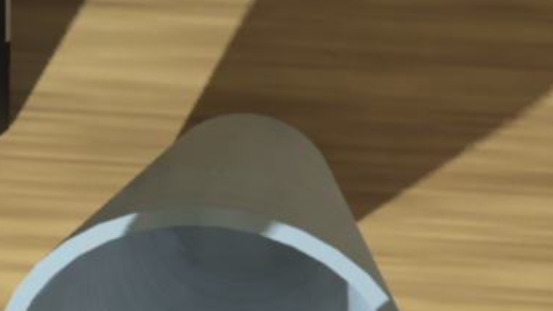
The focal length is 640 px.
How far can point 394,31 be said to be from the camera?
6.45 inches

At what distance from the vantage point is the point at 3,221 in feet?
0.619

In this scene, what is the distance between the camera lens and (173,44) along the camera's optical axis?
0.167 m

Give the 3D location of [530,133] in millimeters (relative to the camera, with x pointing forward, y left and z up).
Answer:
(172, -68, 6)

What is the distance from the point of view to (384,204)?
0.596ft

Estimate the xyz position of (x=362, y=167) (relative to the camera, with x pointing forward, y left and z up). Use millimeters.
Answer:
(178, -24, -3)

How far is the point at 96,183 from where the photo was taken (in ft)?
0.600

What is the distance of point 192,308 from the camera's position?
0.170 m

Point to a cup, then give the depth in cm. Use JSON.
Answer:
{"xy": [214, 286], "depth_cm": 18.0}

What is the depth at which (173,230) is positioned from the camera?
183mm

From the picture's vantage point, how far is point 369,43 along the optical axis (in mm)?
165
